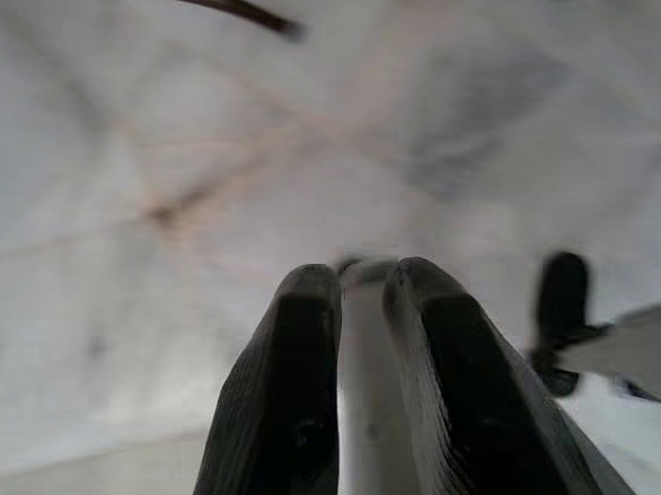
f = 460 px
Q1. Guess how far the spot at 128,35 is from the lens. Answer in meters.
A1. About 0.738 m.

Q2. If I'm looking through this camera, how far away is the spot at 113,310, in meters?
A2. About 0.667 m.

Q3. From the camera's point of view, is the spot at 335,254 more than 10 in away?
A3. Yes.

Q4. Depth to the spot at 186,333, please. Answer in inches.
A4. About 25.7 in.

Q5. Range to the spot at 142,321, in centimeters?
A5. About 65.9 cm.

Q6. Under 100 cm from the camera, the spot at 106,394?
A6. Yes.

